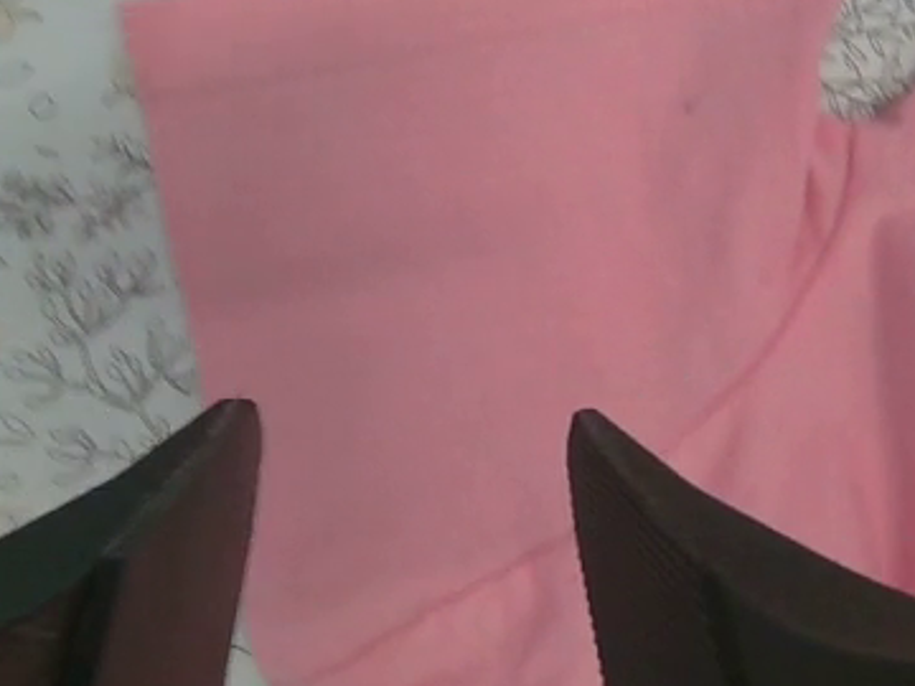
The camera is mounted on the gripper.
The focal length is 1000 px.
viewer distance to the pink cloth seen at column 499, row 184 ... 10 in
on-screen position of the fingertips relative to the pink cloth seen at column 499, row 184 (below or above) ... below
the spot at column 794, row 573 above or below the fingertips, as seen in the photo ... below
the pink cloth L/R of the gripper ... right
